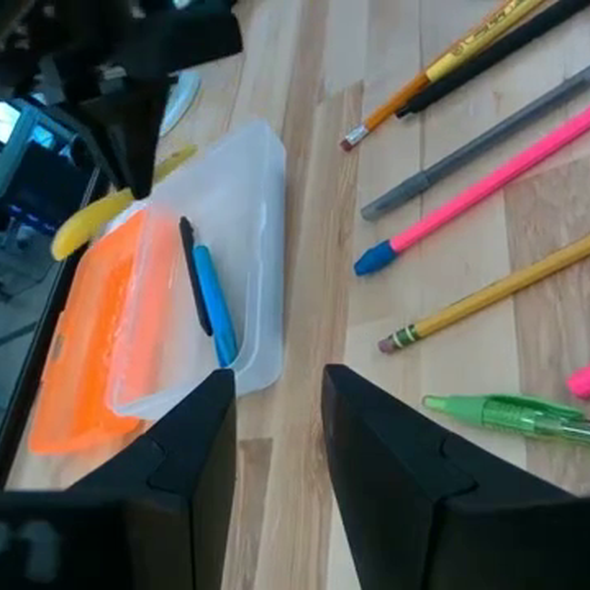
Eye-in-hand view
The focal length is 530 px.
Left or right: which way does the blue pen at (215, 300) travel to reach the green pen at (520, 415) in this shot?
right
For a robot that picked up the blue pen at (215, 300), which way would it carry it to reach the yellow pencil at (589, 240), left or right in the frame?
right
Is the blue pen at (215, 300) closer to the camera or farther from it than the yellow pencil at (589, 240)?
farther
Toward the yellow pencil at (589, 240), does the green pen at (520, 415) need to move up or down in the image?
up
